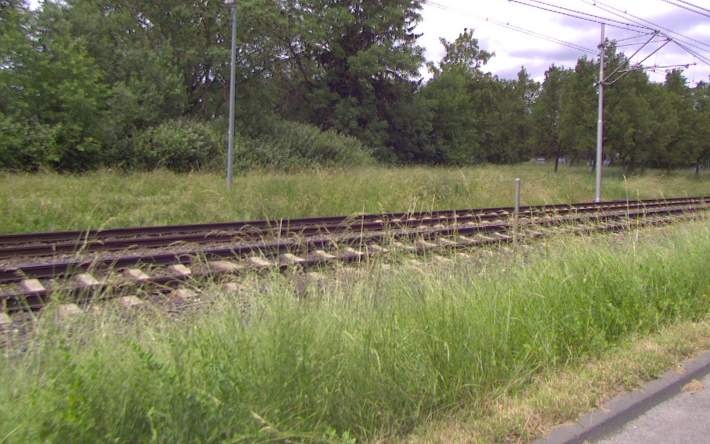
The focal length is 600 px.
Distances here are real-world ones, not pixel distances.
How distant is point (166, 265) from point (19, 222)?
725 centimetres

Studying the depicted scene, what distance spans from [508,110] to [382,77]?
2881cm

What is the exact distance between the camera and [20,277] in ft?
23.8

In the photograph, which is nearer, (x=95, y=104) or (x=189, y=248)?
(x=189, y=248)

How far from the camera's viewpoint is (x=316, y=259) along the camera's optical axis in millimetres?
8559

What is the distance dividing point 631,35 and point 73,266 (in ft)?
88.2

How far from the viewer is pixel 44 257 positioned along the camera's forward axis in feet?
28.7

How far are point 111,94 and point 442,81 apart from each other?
101 ft

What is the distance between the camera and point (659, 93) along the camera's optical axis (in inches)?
1925

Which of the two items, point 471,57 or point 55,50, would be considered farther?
point 471,57

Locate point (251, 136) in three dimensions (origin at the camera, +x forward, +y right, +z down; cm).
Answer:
(3010, -527, -419)

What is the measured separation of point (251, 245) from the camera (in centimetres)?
959

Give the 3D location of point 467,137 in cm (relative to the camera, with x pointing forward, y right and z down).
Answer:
(5017, 941, -688)

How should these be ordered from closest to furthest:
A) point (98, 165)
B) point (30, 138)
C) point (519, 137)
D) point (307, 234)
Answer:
point (307, 234)
point (30, 138)
point (98, 165)
point (519, 137)

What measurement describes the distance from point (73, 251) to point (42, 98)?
18396mm

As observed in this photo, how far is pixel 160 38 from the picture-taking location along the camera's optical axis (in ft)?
99.3

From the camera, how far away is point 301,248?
33.4ft

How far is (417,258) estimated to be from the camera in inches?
386

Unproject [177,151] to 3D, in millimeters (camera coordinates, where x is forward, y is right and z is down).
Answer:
(23919, -7211, -2772)

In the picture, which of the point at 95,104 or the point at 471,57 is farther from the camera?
the point at 471,57

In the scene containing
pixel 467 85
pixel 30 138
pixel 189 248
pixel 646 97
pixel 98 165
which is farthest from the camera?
pixel 467 85

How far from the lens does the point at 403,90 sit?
1644 inches

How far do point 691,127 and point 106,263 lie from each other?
56.2 metres
